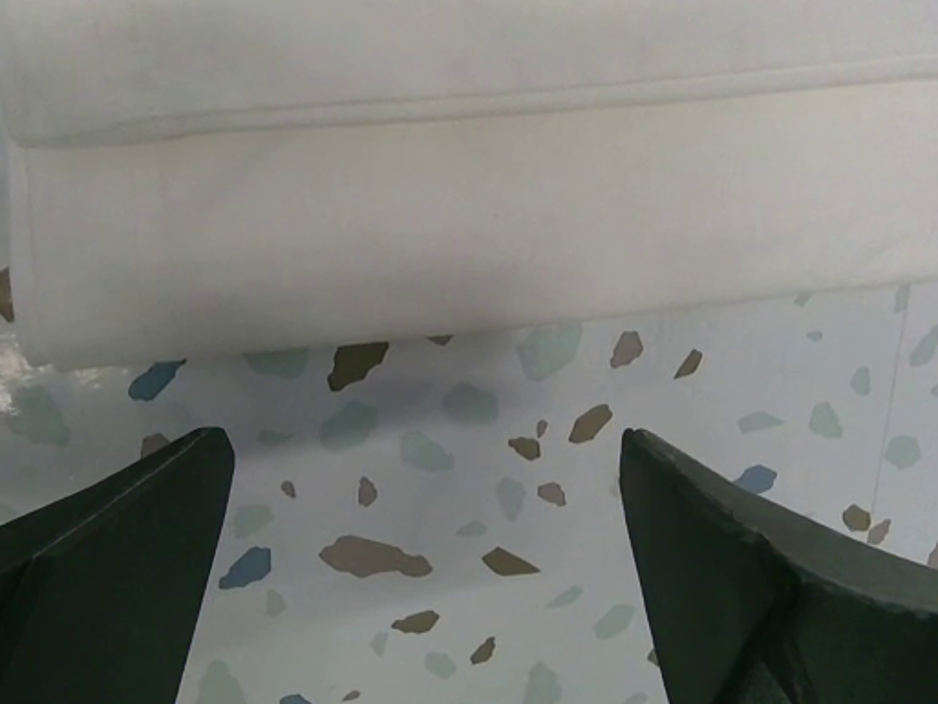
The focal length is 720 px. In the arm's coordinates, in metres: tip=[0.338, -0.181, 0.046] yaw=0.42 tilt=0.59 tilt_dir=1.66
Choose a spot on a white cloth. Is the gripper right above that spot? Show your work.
White cloth: at (147, 13)
Where the gripper would land: (399, 386)
Gap right in the image ~ -0.050 m
Gap up in the image ~ 0.085 m
Image right, in the arm's axes = (cos(yaw), sin(yaw)) = (cos(0.42), sin(0.42)) = (0.913, 0.408)
Image up, in the arm's axes = (-sin(yaw), cos(yaw)) = (-0.408, 0.913)
Move = gap right * image right + gap up * image up = -0.050 * (0.913, 0.408) + 0.085 * (-0.408, 0.913) = (-0.080, 0.057) m
Target = tip + move = (0.338, -0.181) + (-0.080, 0.057) = (0.258, -0.124) m
Length of the move = sqrt((-0.080)**2 + 0.057**2) = 0.098 m
Lined up (within 0.02 m)? 0.098 >= 0.02, so no
